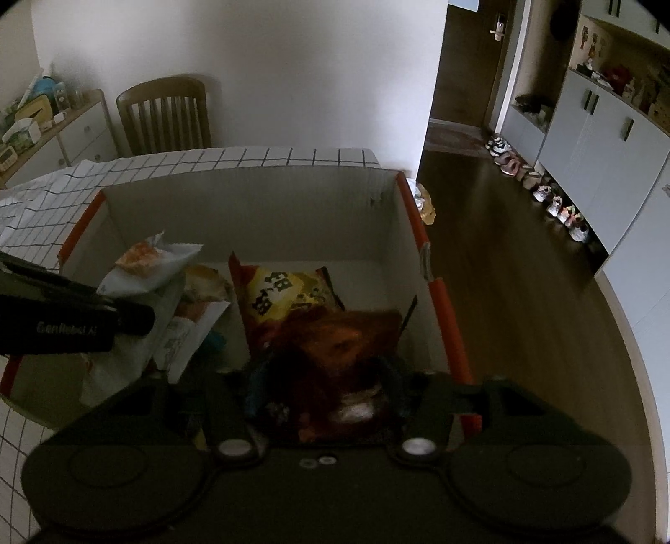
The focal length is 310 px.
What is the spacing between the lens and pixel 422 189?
117.2cm

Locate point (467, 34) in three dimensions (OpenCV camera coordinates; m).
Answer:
(1.125, -2.033, 1.719)

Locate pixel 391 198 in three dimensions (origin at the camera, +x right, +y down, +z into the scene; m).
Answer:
(0.053, -0.073, 0.254)

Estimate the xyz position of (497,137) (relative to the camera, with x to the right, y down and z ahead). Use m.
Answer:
(1.402, -1.227, 2.110)

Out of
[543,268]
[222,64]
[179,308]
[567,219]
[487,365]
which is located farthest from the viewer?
[567,219]

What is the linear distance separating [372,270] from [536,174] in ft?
7.261

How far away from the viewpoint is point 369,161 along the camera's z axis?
0.445 metres

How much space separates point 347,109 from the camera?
3.221ft

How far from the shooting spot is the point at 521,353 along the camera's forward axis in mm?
1055

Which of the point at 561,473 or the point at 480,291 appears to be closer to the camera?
the point at 561,473

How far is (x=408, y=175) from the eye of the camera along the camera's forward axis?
1202mm

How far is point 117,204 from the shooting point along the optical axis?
23.8cm

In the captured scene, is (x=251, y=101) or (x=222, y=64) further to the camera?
(x=251, y=101)

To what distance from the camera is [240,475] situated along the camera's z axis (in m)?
0.047

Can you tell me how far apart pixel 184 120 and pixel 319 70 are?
1.666ft

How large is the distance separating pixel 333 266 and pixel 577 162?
6.583 feet

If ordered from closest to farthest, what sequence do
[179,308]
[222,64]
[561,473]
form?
[561,473]
[179,308]
[222,64]

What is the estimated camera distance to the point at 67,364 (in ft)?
0.570

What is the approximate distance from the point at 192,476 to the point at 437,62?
3.844 ft

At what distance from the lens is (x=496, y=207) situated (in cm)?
165.3

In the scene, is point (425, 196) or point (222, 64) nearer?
point (222, 64)

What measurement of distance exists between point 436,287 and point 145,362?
0.562 ft

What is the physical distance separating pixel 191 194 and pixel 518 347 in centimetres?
125.4
